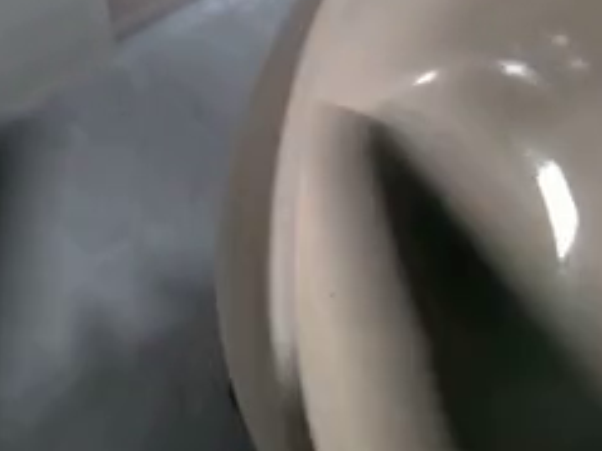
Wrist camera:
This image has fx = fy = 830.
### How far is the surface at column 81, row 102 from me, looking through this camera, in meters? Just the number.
0.705

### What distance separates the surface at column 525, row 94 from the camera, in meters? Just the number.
0.200

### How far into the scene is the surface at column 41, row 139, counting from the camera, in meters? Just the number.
0.694

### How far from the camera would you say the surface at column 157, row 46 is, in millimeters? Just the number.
727

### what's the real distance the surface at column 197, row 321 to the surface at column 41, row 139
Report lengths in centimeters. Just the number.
20.9

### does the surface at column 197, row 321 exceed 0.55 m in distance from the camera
yes

